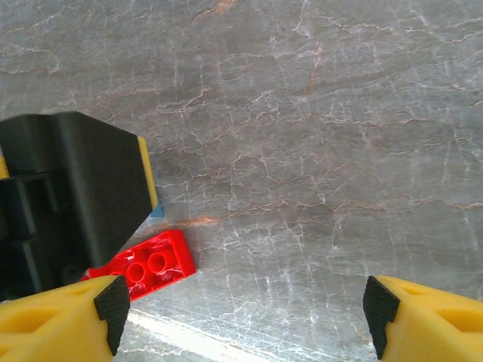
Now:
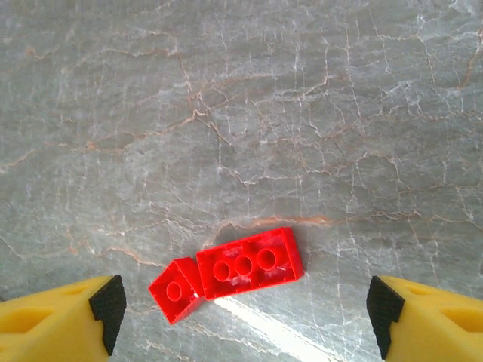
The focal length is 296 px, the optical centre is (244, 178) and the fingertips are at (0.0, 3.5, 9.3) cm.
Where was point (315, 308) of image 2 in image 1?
[210, 302]
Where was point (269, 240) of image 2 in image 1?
[158, 244]
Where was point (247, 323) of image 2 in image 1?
[149, 330]
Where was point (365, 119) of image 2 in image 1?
[237, 125]
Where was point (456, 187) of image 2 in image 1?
[311, 177]
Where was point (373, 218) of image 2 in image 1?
[251, 211]
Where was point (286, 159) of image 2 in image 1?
[172, 167]
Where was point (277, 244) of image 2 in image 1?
[166, 246]
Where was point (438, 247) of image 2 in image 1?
[302, 229]
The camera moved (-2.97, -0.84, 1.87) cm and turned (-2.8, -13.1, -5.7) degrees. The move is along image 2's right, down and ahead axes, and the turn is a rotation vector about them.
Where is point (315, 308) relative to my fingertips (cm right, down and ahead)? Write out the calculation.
Same point in image 1: (210, 302)
Lens distortion: small
With the camera's turn undone = (210, 302) rotated by (2.8, 13.1, 5.7) degrees = (267, 284)
Shift in x = 267 - 315 = -48 px
Pixels from centre = 267 - 244 = 23 px
Depth = (focal length * move right - pixels from centre * move ahead) / shift = (296 * (-2.97) - 23 * 1.87) / (-48) = (-879.12 - 43.01) / (-48) = -922.13 / (-48) = 19.2 cm
Right of the camera = (x - centre x) * depth / focal length = (315 - 244) * 19.2 / 296 = 4.6 cm
Down from the camera = (y - centre y) * depth / focal length = (308 - 178) * 19.2 / 296 = 8.4 cm
Offset = (right, down, depth) - fingertips = (4.6, 8.4, 19.2) - (0.0, 3.5, 9.3) = (4.6, 4.9, 9.9) cm
Would the fingertips close on that exact spot? no
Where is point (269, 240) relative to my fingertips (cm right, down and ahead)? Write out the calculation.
Same point in image 1: (158, 244)
Lens distortion: small
With the camera's turn undone = (158, 244) rotated by (2.8, 13.1, 5.7) degrees = (223, 221)
Shift in x = 223 - 269 = -46 px
Pixels from centre = 223 - 244 = -21 px
Depth = (focal length * move right - pixels from centre * move ahead) / shift = (296 * (-2.97) - (-21) * 1.87) / (-46) = (-879.12 - (-39.27)) / (-46) = -839.85 / (-46) = 18.3 cm
Right of the camera = (x - centre x) * depth / focal length = (269 - 244) * 18.3 / 296 = 1.5 cm
Down from the camera = (y - centre y) * depth / focal length = (240 - 178) * 18.3 / 296 = 3.8 cm
Offset = (right, down, depth) - fingertips = (1.5, 3.8, 18.3) - (0.0, 3.5, 9.3) = (1.5, 0.3, 9.0) cm
Would the fingertips close on that exact spot? no
